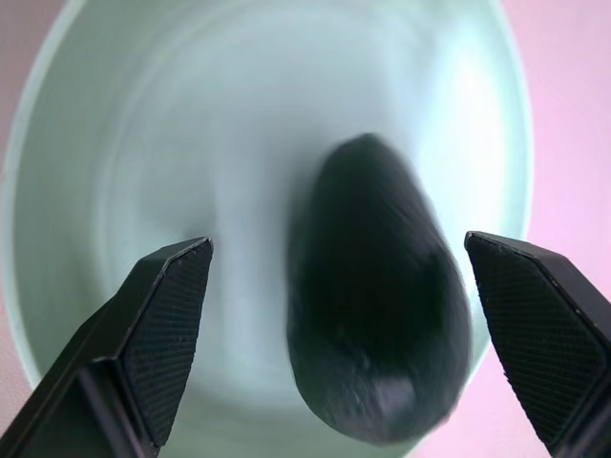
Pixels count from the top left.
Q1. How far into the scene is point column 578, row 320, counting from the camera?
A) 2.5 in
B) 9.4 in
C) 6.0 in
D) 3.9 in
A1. A

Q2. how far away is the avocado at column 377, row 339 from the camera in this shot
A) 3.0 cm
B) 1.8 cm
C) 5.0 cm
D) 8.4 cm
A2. D

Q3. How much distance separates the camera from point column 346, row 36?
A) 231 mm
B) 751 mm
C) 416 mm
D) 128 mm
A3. D

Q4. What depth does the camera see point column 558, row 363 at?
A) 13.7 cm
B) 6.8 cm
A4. B

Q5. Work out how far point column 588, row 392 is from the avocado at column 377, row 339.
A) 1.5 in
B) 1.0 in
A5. A

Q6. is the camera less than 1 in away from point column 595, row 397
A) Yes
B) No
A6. B

